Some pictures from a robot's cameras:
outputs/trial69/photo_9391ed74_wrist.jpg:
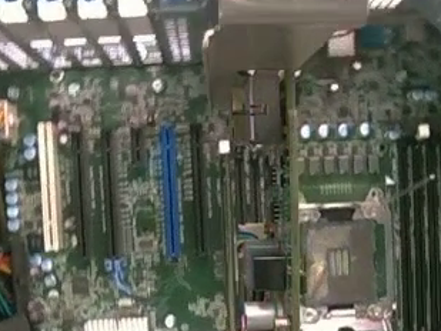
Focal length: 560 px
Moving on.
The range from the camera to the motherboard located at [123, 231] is 390 mm.
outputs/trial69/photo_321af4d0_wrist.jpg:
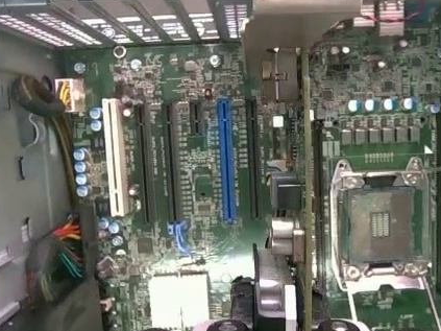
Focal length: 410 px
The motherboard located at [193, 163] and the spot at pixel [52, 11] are 140 mm apart.
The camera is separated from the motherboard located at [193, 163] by 313 mm.
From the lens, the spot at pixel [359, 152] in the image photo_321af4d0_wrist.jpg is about 304 mm away.
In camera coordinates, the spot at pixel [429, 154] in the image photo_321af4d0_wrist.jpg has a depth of 300 mm.
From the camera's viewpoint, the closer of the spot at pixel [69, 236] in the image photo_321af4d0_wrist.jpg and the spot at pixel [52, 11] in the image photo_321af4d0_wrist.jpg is the spot at pixel [52, 11] in the image photo_321af4d0_wrist.jpg.
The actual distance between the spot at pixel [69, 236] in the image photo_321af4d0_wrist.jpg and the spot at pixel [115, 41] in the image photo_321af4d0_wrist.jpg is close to 139 mm.
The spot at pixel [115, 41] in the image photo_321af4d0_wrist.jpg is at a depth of 292 mm.
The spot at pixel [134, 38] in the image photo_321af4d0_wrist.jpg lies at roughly 287 mm from the camera.
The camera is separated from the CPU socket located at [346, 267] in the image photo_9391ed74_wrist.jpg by 388 mm.
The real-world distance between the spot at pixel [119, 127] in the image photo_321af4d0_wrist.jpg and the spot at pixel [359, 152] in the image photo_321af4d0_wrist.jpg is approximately 180 mm.
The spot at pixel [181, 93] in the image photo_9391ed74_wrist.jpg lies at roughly 401 mm from the camera.
